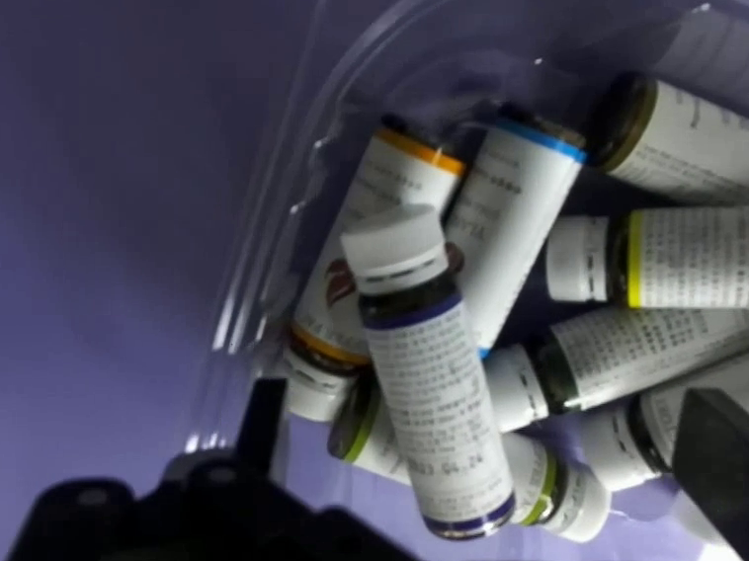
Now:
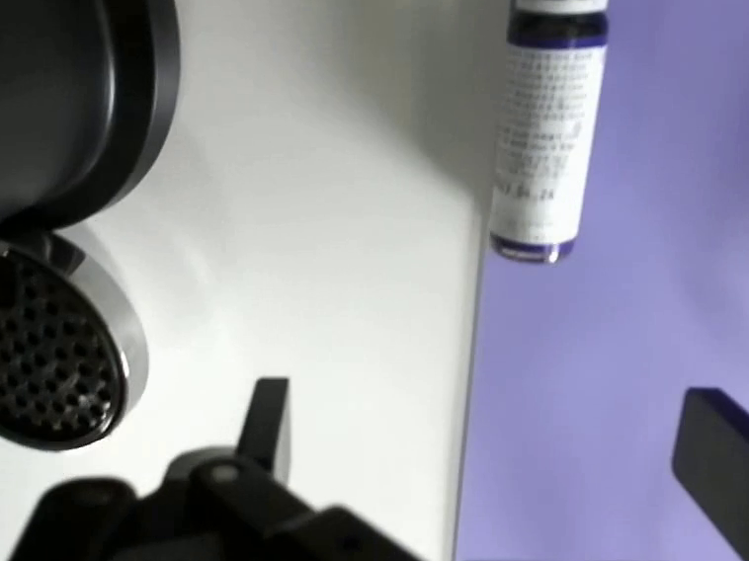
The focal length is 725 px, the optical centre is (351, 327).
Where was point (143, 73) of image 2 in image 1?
out of view
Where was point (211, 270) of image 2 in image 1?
out of view
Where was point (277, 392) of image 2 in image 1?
moved
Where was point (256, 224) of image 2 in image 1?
out of view
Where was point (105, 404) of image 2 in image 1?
out of view
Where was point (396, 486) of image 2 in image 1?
out of view
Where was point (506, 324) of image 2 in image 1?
out of view
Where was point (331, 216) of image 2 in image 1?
out of view
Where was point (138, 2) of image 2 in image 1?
out of view
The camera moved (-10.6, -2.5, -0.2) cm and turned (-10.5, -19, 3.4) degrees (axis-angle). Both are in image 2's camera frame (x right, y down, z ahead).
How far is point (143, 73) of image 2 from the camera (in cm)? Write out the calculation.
In image 1: out of view, so can't triangulate
Estimated depth ≈ 21.4 cm
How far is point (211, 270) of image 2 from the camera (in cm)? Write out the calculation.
In image 1: out of view, so can't triangulate
Estimated depth ≈ 25.8 cm
